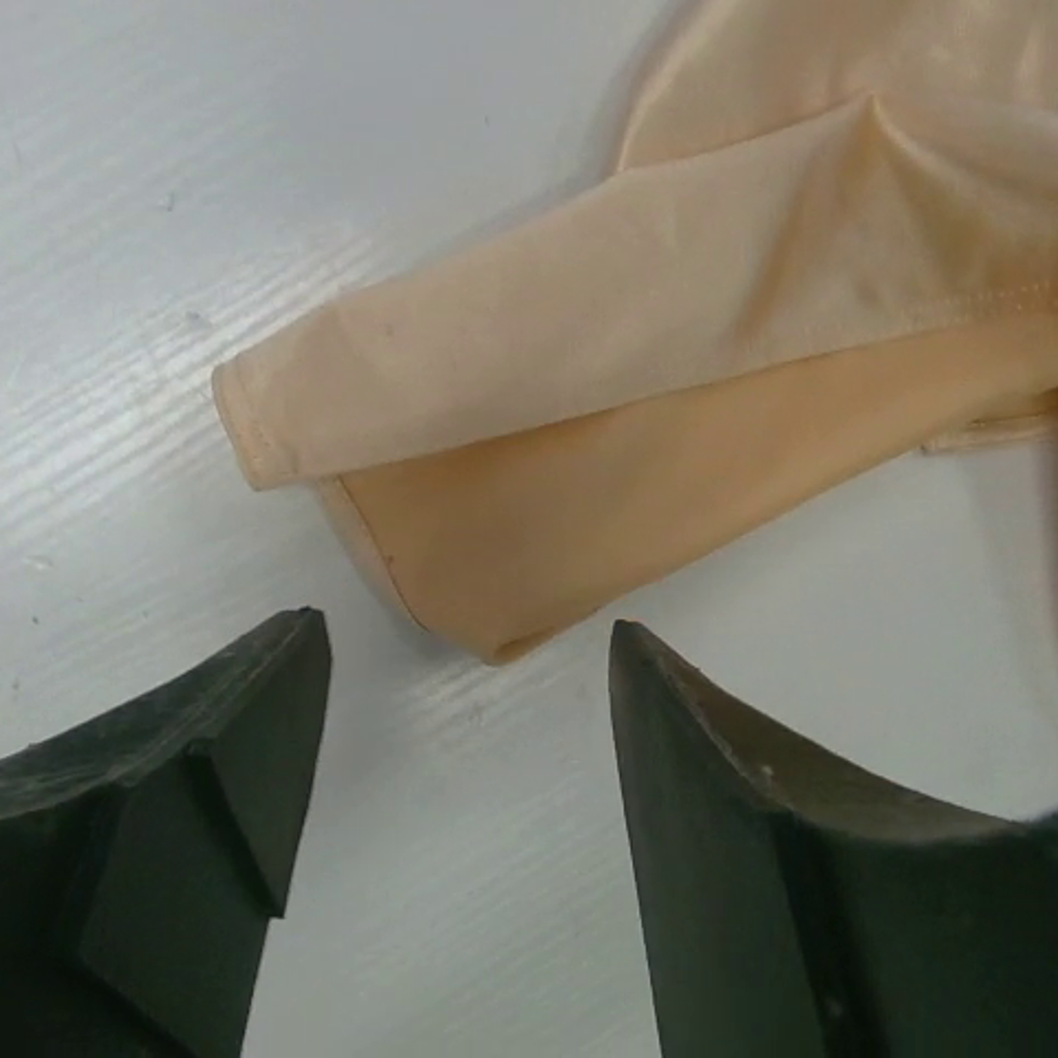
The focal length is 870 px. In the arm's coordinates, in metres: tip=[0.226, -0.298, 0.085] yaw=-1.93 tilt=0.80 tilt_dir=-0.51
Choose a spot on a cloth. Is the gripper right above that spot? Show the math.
Cloth: pixel (887, 225)
Where the gripper would land: (438, 576)
Error right in the image ≈ 0.113 m
Error up in the image ≈ 0.087 m
Image right, in the arm's axes = (cos(yaw), sin(yaw)) = (cos(-1.93), sin(-1.93)) = (-0.352, -0.936)
Image up, in the arm's axes = (-sin(yaw), cos(yaw)) = (0.936, -0.352)
Move = error right × image right + error up × image up = 0.113 × (-0.352, -0.936) + 0.087 × (0.936, -0.352) = (0.042, -0.136) m
Target = tip + move = (0.226, -0.298) + (0.042, -0.136) = (0.268, -0.434) m
Distance to move = √(0.042² + (-0.136)²) = 0.142 m
Lined up (within 0.02 m)? 0.142 ≥ 0.02, so no
